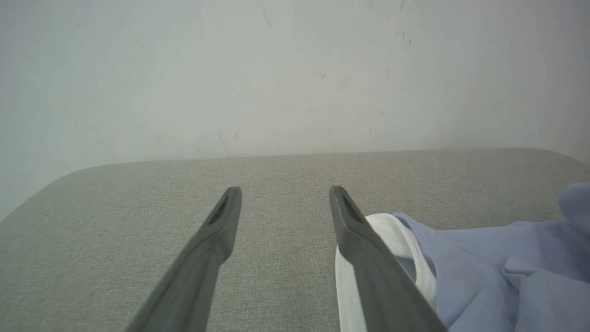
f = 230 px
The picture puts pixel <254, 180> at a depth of 35.4 centimetres.
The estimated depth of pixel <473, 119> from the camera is 59.1 centimetres.
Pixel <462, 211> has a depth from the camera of 27.9 centimetres.
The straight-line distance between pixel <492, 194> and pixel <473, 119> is 37.8 centimetres.
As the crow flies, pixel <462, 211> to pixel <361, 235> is 28.2 centimetres.
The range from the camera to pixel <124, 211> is 29.1 centimetres.
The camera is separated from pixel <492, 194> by 31.1 centimetres.
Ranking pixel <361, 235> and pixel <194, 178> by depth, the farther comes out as pixel <194, 178>.
